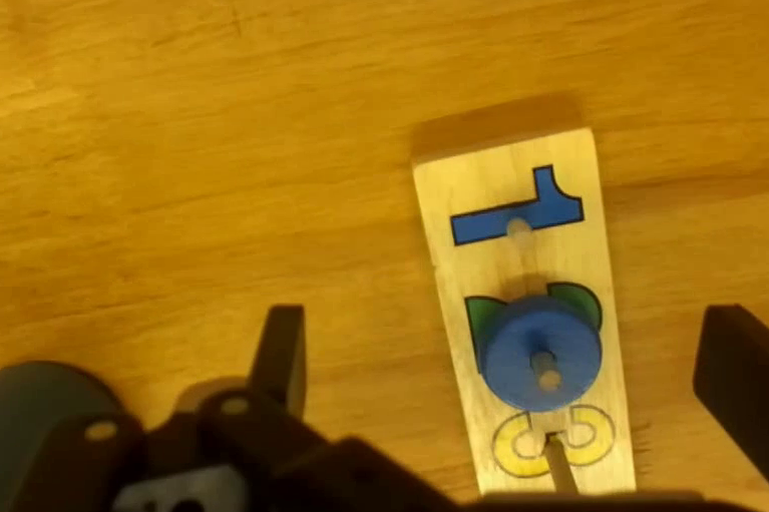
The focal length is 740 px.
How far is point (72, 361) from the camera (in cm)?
24.8
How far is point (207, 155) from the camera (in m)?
0.22
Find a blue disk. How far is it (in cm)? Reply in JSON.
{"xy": [539, 328], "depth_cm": 21.9}
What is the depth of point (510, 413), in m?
0.24
